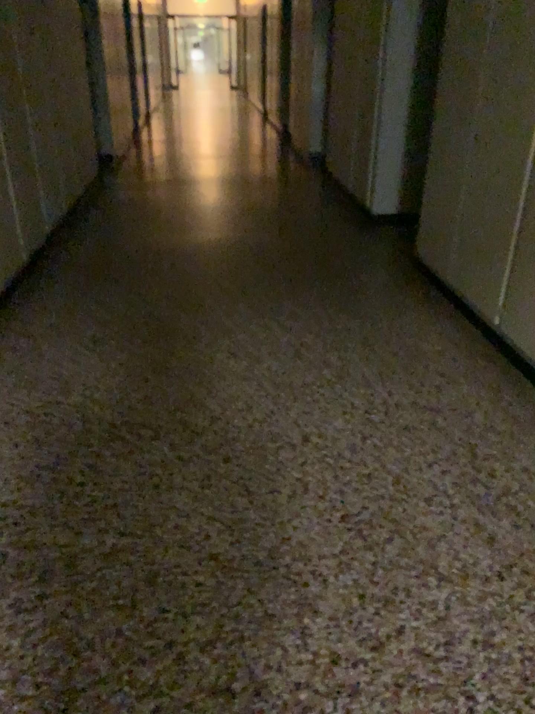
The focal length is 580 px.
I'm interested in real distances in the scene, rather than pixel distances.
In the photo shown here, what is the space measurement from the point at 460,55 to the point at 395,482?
2.39 meters

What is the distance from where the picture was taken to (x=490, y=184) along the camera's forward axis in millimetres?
2840

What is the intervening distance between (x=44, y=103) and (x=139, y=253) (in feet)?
4.26

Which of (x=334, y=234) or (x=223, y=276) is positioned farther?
(x=334, y=234)

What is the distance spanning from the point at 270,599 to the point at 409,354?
1644 millimetres

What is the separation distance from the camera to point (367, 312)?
135 inches

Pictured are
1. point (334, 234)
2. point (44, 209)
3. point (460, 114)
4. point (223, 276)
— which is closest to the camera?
point (460, 114)

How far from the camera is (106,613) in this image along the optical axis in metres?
1.59

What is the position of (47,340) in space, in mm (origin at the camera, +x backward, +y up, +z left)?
(-3059, 47, 1150)

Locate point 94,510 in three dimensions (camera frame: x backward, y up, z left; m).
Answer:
(-1.93, -0.54, 0.57)

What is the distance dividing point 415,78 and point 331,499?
3.82 m

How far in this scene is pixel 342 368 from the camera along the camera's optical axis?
2.82 metres

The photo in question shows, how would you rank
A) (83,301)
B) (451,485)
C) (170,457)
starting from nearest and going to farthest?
(451,485) < (170,457) < (83,301)

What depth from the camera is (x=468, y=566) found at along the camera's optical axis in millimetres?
1724

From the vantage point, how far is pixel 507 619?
157 cm

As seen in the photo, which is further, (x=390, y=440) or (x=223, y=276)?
(x=223, y=276)

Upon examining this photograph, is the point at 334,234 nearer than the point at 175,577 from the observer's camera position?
No

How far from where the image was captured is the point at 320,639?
1.52m

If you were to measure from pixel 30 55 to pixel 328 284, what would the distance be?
8.50ft

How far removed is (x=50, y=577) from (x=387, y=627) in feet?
3.16

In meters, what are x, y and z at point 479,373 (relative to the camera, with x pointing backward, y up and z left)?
(-2.75, -0.12, -1.01)

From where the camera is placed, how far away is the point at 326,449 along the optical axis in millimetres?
2248

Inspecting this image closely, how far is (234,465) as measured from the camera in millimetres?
2152
